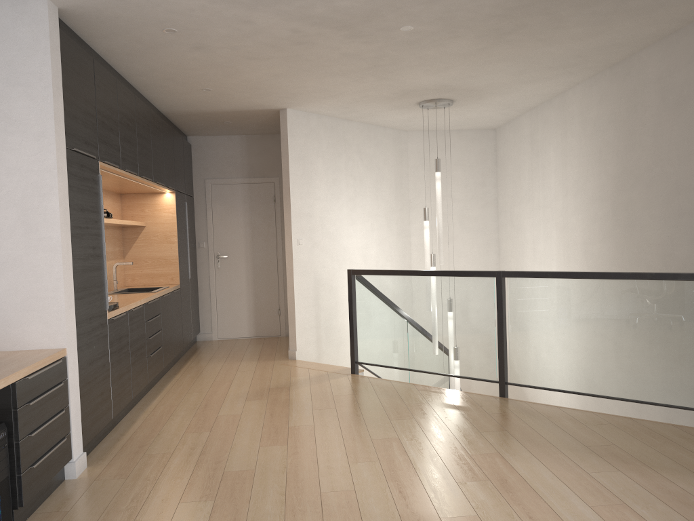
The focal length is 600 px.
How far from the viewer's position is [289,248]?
6.50 m

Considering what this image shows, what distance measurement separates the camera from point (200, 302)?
7976 millimetres

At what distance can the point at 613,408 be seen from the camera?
17.8ft

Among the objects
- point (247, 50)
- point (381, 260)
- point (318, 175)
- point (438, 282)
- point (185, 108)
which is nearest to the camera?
point (247, 50)

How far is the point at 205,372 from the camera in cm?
608

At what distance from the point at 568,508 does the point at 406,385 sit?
8.07ft

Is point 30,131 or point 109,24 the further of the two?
point 109,24

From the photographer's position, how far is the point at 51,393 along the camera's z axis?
3179mm

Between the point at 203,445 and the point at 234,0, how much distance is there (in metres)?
2.75

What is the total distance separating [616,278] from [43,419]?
364cm

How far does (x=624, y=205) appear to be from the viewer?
5.09 meters

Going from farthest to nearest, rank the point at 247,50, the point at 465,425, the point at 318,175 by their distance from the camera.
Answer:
the point at 318,175, the point at 247,50, the point at 465,425

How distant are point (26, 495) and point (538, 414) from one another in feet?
10.6

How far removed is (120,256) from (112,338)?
2.49 meters

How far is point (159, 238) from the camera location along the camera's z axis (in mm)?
6698

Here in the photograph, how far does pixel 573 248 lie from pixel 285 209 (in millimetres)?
3009

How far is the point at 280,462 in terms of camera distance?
140 inches

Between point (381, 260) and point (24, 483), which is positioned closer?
point (24, 483)

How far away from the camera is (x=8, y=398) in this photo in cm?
278

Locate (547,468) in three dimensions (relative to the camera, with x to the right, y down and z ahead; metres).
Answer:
(1.11, 1.15, 3.32)

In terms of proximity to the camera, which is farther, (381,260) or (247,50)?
(381,260)

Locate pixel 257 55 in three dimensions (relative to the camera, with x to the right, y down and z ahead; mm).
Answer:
(-674, -1538, 4509)

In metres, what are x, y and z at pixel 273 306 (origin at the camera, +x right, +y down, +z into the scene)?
(-0.99, 0.61, 8.06)
